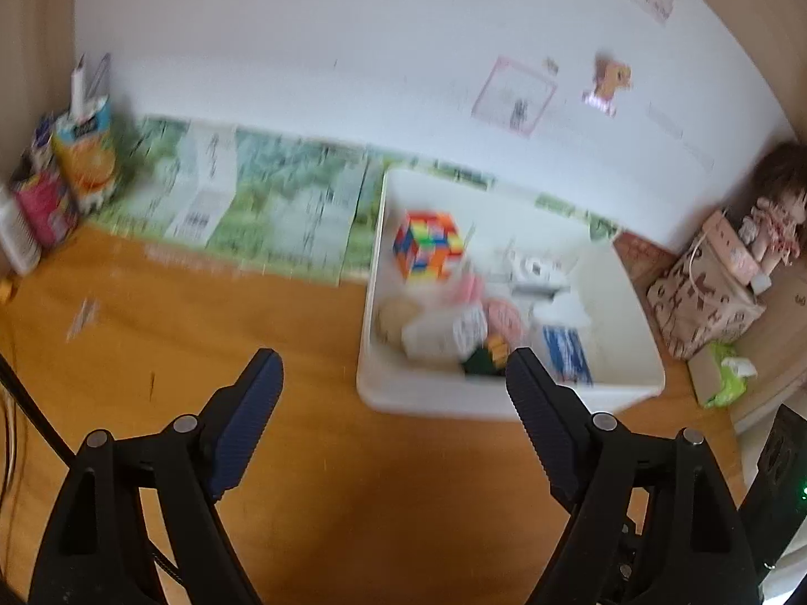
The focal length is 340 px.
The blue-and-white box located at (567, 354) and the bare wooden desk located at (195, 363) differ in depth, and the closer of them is the bare wooden desk.
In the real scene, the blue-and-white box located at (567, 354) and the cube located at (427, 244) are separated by 19 centimetres, point to point.
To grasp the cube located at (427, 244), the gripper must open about 8 centimetres.
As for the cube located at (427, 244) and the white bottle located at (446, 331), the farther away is the cube.
